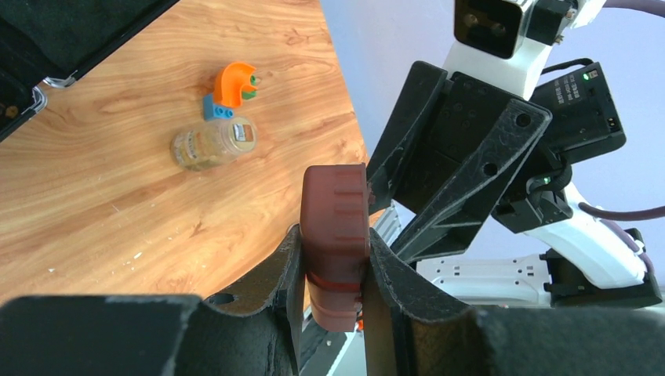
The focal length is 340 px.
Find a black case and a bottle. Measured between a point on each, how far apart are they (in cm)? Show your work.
Black case: pixel (61, 34), depth ~ 26.0 cm
Bottle: pixel (206, 146), depth ~ 36.0 cm
Gap in the image plane ~ 10.5 cm
Depth gap = 36.0 - 26.0 = 10.0 cm
Total distance = sqrt(gap in the image plane**2 + depth gap**2) = sqrt(10.5**2 + 10.0**2) = 14.5 cm
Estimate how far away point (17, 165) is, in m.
0.27
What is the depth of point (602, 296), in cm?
42.7
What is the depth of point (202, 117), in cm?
43.6
